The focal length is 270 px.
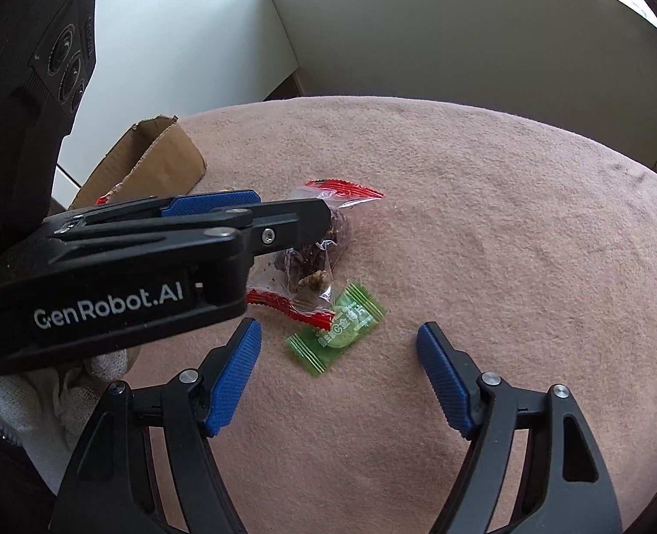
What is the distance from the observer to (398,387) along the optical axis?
0.360 ft

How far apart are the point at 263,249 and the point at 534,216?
0.15 meters

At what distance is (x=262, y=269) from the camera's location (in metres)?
0.14

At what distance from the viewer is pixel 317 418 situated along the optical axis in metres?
0.11

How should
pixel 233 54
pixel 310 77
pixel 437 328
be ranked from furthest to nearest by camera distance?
pixel 310 77 → pixel 233 54 → pixel 437 328

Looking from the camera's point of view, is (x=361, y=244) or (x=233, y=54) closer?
(x=361, y=244)

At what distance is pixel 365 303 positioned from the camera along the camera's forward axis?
0.13 m

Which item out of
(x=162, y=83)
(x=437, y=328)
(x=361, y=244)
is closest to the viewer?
(x=437, y=328)

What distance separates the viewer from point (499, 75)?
1.306ft

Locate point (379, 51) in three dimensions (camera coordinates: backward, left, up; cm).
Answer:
(-48.5, -12.1, 52.3)

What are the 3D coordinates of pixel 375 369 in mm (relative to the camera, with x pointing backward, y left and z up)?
(-117, -22, -48)

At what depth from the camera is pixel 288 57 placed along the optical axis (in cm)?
55.8

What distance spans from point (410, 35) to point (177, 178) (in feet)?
1.92

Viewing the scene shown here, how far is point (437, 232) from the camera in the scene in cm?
13.8

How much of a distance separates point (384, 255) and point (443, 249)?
3.2 cm

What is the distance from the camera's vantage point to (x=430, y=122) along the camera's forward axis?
0.585ft

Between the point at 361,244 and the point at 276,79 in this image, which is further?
the point at 276,79

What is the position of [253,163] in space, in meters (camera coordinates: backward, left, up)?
(-0.210, 0.065, 0.088)

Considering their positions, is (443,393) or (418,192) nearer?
(443,393)

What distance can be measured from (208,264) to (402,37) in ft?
2.20

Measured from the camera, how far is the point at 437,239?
0.14 meters

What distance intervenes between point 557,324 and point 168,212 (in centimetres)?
20.5

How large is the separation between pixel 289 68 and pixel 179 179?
595mm
